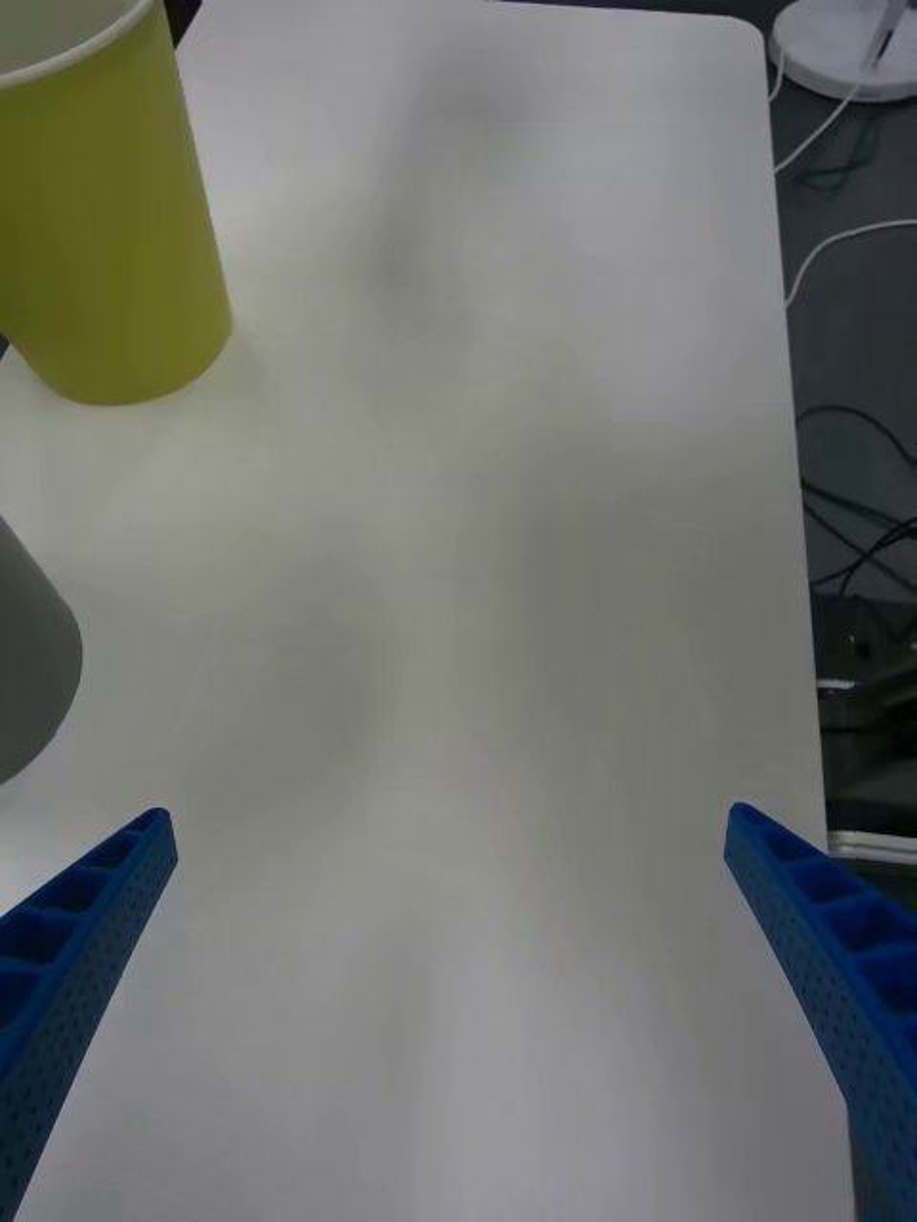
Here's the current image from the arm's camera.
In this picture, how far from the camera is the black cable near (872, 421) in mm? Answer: 1527 mm
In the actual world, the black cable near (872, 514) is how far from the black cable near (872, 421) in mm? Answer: 240 mm
